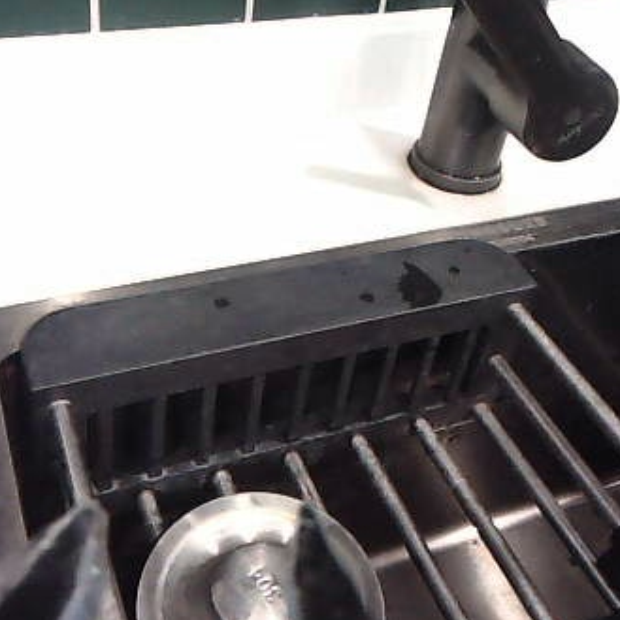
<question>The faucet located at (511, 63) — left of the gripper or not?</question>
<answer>no</answer>
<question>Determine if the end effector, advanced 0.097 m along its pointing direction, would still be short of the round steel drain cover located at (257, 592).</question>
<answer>yes</answer>
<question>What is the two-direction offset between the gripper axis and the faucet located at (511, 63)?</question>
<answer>right: 0.101 m / down: 0.043 m</answer>
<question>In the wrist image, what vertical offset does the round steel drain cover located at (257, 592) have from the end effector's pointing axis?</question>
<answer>down: 0.185 m</answer>
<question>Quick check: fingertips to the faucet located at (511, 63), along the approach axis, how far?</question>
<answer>approximately 0.270 m</answer>
